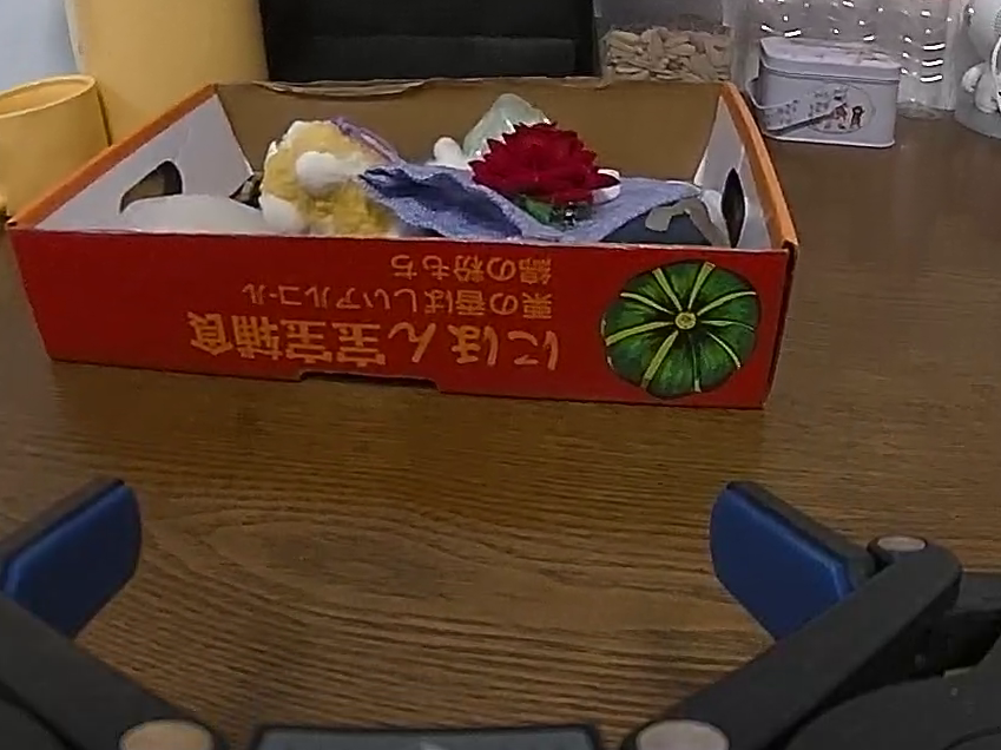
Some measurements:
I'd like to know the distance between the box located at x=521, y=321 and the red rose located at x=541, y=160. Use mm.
77 mm
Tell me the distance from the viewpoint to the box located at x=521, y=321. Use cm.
32.6 cm
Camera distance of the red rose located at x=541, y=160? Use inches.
14.3 in
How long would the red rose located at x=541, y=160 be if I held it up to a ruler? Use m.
0.052 m
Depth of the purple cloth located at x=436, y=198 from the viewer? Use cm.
35.1 cm
